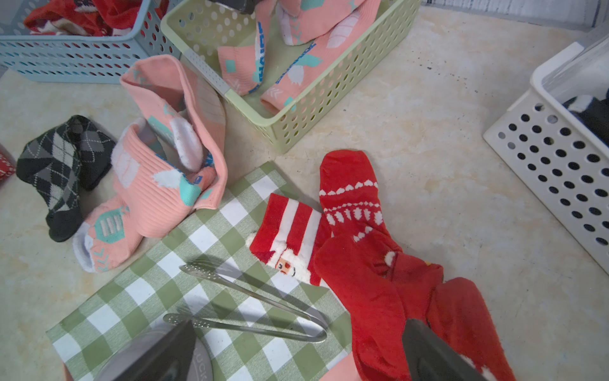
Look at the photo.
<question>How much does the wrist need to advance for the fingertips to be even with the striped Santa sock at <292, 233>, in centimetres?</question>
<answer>The approach depth from the fingertips to the striped Santa sock at <292, 233> is about 13.9 centimetres.</answer>
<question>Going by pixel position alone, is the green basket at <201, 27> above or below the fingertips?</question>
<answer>In the camera image, the green basket at <201, 27> is above the fingertips.</answer>
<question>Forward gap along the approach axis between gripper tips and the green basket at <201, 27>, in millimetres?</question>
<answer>Ignoring sideways offset, the green basket at <201, 27> is ahead of the fingertips along the gripper's pointing direction by 296 millimetres.</answer>
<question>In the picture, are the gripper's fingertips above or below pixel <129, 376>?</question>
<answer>The gripper's fingertips appear above pixel <129, 376> in the picture.</answer>
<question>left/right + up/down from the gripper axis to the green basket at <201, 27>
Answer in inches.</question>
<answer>Aligning the claw with the green basket at <201, 27> in gripper coordinates takes 5.4 inches left and 6.2 inches up.</answer>
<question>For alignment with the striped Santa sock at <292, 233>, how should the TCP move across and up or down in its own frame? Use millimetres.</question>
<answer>To center the striped Santa sock at <292, 233> on the tool axis, the gripper moves 10 millimetres left and 49 millimetres down.</answer>
